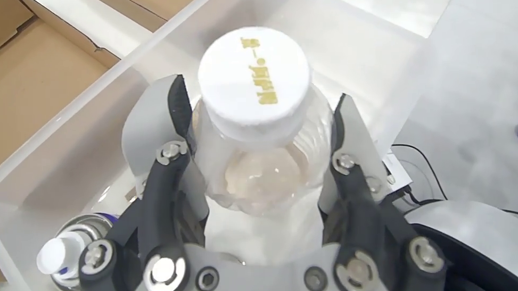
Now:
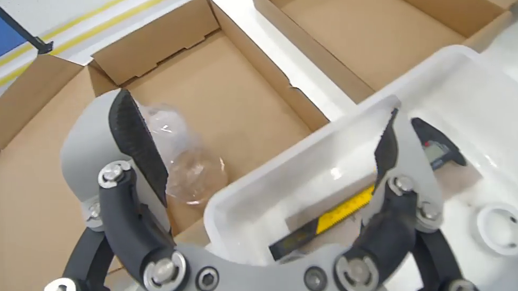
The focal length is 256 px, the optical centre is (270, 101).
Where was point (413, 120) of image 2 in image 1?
hidden
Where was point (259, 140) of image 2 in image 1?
hidden
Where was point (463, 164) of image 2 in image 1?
hidden
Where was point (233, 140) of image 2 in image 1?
hidden
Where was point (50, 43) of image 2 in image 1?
out of view
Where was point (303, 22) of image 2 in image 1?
out of view
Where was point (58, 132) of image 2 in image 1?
out of view
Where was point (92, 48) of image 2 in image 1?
out of view
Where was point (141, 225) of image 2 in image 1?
on the gripper
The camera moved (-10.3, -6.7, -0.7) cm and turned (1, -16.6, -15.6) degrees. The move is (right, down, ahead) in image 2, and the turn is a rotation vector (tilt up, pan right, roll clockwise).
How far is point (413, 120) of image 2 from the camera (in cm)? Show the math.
In image 1: hidden, so can't triangulate
Estimated depth ~ 30.7 cm
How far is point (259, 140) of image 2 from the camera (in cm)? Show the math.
In image 1: hidden, so can't triangulate
Estimated depth ~ 33.7 cm
